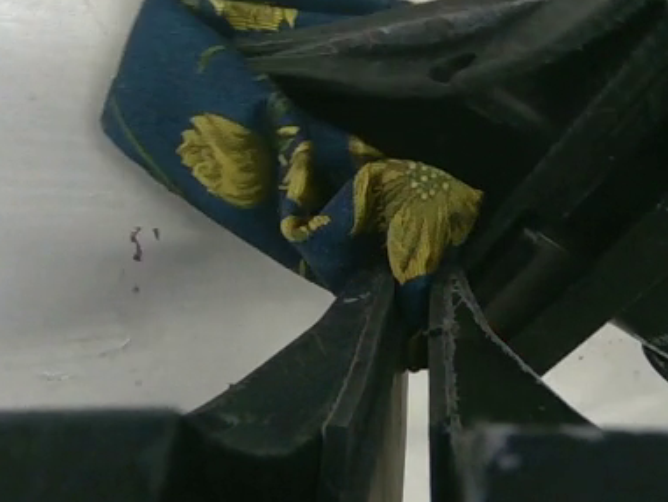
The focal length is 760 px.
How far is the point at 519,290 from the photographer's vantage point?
0.14 metres

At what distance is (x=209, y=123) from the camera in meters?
0.16

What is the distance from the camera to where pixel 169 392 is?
217mm

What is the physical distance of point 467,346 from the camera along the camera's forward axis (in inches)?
3.87

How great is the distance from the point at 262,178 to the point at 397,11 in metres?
0.05

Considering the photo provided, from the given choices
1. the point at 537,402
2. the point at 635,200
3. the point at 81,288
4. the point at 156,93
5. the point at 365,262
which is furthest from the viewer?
the point at 81,288

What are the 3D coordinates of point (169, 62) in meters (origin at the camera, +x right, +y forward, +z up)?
(-0.034, 0.162, 0.039)

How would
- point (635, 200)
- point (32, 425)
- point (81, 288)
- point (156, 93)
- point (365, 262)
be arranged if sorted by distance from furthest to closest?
point (81, 288), point (156, 93), point (365, 262), point (635, 200), point (32, 425)

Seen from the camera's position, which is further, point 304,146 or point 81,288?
point 81,288

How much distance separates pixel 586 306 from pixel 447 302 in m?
0.03

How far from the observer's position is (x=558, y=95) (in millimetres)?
121

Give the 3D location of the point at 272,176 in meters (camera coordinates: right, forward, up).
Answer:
(-0.012, 0.158, 0.015)

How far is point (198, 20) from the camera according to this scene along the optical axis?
17.8 cm

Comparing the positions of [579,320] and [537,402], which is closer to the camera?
[537,402]

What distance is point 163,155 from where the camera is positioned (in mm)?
167

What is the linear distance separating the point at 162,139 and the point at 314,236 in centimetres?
4.3

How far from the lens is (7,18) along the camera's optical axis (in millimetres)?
176

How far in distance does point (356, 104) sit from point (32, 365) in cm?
10.8

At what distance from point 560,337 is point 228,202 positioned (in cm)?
7.3

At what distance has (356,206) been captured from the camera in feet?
0.47

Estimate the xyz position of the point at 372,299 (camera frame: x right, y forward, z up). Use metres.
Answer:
(0.006, 0.121, -0.007)

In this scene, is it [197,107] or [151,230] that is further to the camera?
[151,230]

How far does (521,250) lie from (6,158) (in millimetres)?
121
